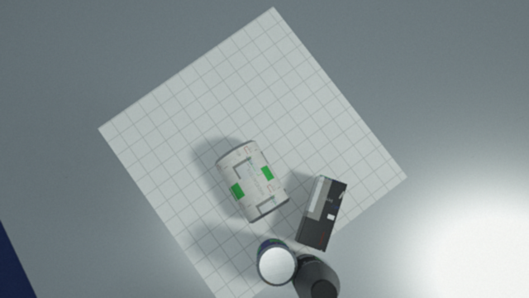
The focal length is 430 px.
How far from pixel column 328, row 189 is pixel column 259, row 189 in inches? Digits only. 4.2
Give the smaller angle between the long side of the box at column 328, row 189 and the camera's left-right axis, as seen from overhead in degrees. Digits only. 70
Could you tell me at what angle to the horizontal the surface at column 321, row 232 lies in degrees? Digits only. 0
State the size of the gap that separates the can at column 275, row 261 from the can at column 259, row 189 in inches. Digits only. 1.3
